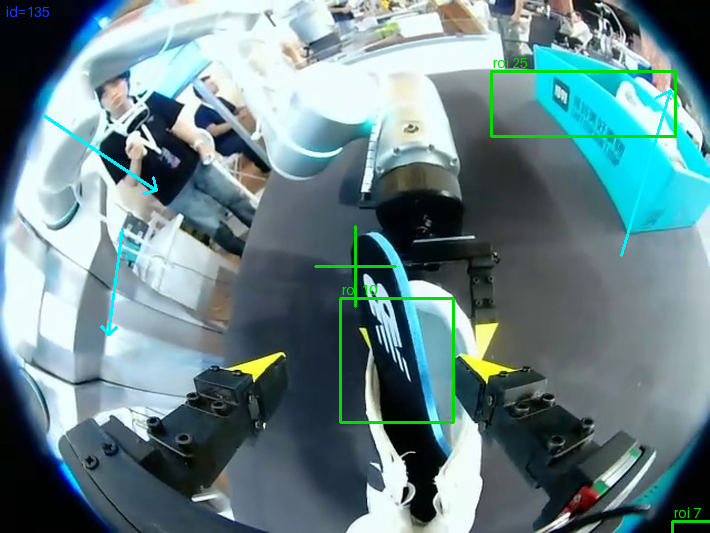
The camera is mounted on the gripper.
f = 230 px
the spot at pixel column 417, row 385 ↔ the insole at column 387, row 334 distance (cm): 3.2
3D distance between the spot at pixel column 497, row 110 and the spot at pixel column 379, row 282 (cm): 46.5
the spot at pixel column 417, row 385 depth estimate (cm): 9.9
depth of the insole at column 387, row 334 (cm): 12.0
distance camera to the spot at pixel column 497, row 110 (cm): 33.0
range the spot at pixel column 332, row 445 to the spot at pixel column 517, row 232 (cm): 33.4
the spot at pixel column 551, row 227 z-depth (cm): 22.1
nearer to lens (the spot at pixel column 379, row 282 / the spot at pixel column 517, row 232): spot at pixel column 379, row 282
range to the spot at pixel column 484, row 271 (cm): 19.3
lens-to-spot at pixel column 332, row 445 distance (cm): 21.5
